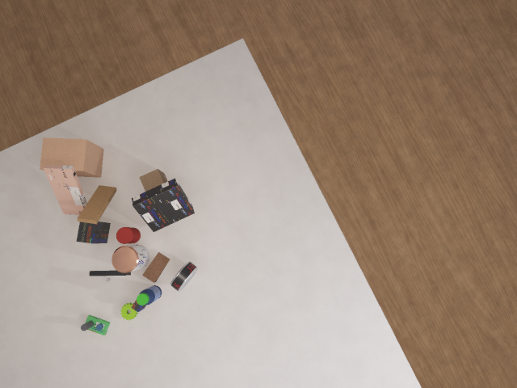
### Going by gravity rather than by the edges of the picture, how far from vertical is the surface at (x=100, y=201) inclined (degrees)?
47

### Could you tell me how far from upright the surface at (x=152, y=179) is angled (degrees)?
90

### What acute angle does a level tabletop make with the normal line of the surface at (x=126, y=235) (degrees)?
90

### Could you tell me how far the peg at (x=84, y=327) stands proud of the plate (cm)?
4.2

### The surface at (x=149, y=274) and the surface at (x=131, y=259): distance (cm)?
10.8

